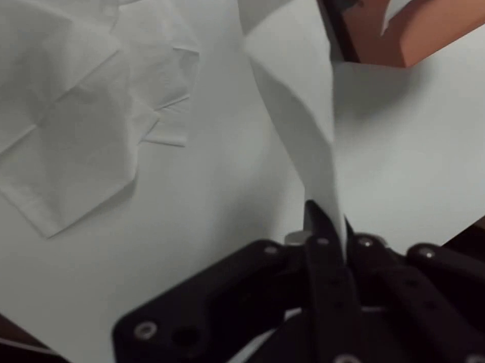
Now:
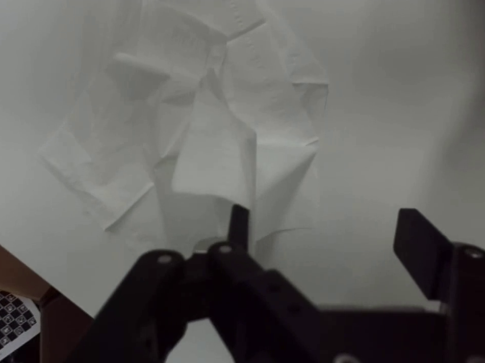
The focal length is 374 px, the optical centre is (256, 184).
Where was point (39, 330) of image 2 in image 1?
out of view
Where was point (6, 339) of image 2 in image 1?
out of view
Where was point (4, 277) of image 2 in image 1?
out of view
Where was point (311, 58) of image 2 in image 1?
[188, 31]
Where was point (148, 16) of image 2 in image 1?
out of view
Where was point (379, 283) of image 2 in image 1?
[234, 222]
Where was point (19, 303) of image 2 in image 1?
out of view
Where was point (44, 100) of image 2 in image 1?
out of view
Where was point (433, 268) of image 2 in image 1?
on the gripper
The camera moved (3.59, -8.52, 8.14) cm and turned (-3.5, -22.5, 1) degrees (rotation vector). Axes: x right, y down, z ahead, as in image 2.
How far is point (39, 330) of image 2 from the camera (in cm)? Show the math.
Same point in image 1: out of view, so can't triangulate
Depth by eye: about 89.6 cm
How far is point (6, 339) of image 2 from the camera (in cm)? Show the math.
Same point in image 1: out of view, so can't triangulate
Depth by eye: about 91.4 cm
